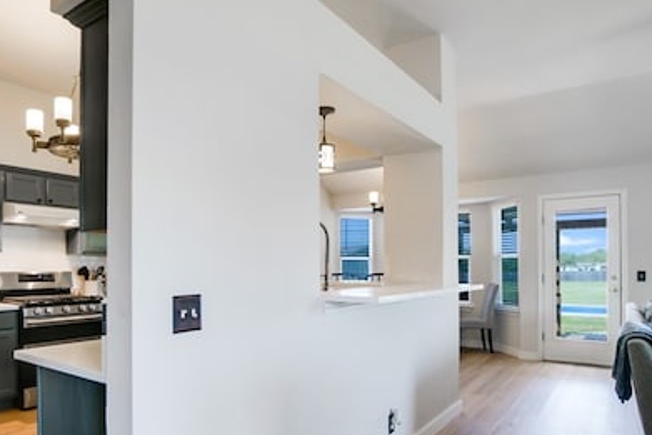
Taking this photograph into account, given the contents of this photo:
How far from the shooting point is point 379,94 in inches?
117

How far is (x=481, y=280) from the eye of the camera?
730cm

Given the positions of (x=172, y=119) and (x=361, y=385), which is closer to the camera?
(x=172, y=119)

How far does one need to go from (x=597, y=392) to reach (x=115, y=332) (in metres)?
5.00

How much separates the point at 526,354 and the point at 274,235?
560 cm

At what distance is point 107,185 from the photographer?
1.59 metres

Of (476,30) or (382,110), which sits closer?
(382,110)

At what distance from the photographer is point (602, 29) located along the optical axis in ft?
13.2

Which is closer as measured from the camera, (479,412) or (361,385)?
(361,385)

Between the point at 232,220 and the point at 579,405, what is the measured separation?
406 centimetres

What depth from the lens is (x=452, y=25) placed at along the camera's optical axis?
3803 mm

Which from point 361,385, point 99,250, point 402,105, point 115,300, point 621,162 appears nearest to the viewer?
point 115,300

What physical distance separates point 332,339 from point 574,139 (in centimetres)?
472

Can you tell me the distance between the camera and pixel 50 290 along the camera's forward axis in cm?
463

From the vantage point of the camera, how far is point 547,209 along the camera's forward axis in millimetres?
6612

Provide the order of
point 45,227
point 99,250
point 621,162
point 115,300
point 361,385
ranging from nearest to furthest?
point 115,300 → point 99,250 → point 361,385 → point 45,227 → point 621,162

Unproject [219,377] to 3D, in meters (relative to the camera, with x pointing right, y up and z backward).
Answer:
(-0.40, -0.59, -1.69)

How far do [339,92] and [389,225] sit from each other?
1.58m

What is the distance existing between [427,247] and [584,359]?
12.3 ft

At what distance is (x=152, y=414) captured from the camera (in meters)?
1.42

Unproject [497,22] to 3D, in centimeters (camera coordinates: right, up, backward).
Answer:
(122, 140, -379)

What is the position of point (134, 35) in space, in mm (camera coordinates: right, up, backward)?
(-602, 562, -1486)

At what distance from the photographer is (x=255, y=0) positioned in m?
2.03
